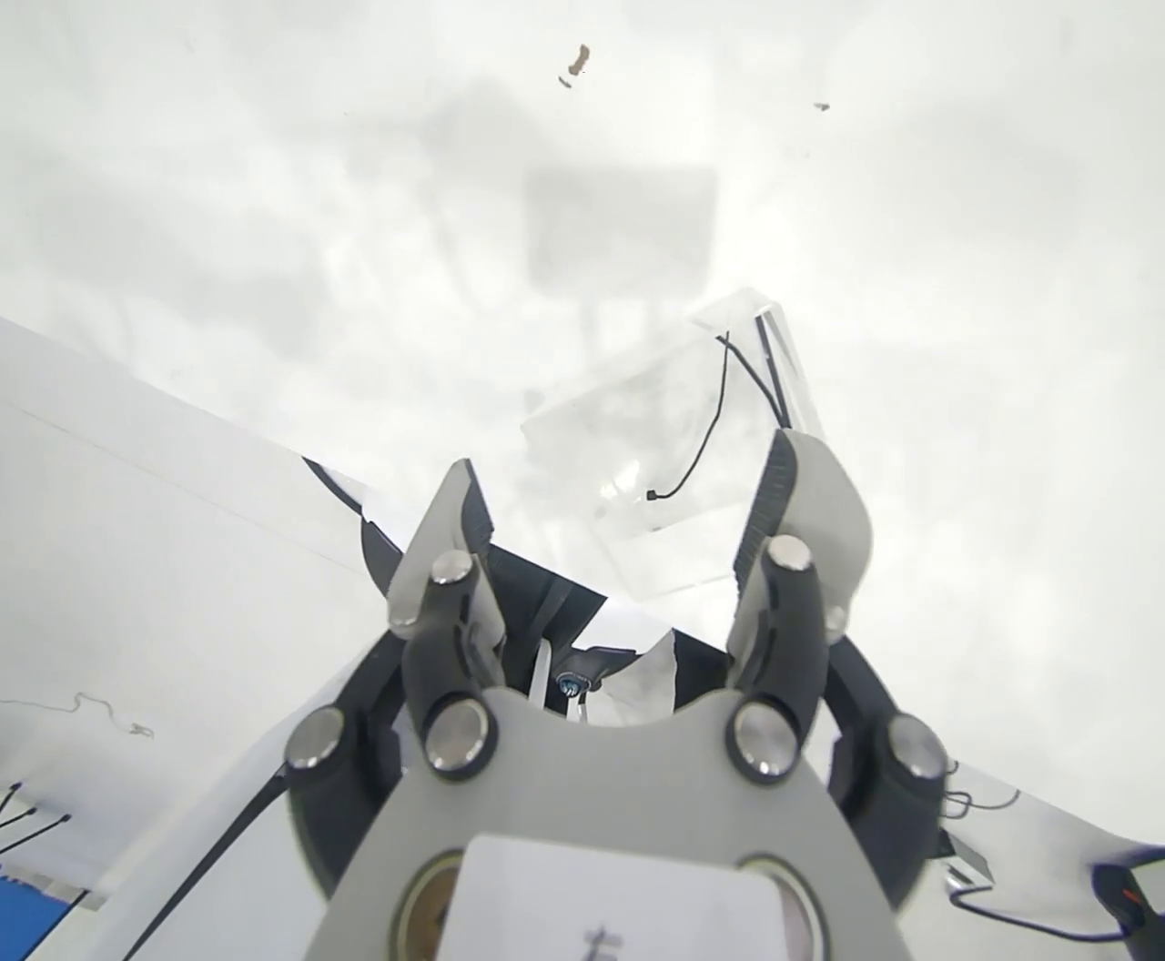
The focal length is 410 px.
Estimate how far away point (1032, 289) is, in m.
0.14
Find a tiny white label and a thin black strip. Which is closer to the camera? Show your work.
Tiny white label: at (523, 899), depth ≈ 4.5 cm
Thin black strip: at (252, 805), depth ≈ 26.6 cm
Depths: 4.5 < 26.6
Answer: tiny white label
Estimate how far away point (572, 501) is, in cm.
21.0
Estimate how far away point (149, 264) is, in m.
0.18
